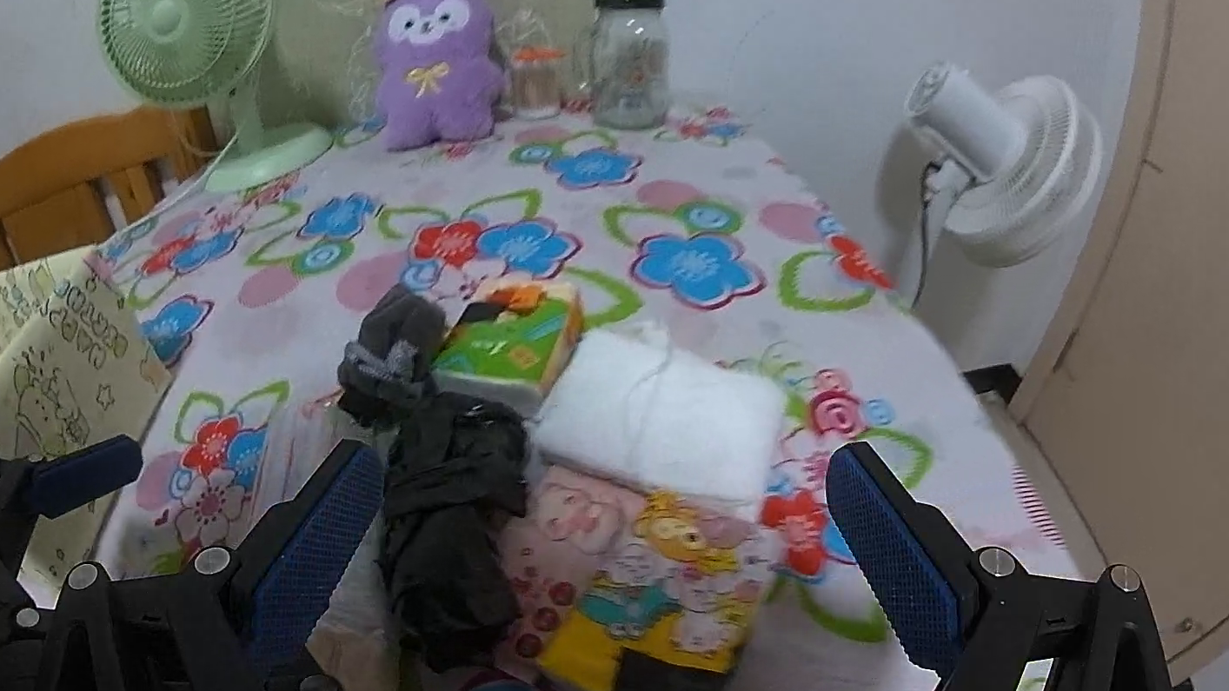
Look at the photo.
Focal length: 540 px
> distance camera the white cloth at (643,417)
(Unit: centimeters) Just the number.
19.3
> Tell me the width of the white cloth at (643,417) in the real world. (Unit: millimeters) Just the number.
87
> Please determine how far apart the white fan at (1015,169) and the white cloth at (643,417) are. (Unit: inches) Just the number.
24.3
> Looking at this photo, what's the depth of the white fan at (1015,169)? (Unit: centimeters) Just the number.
50.4
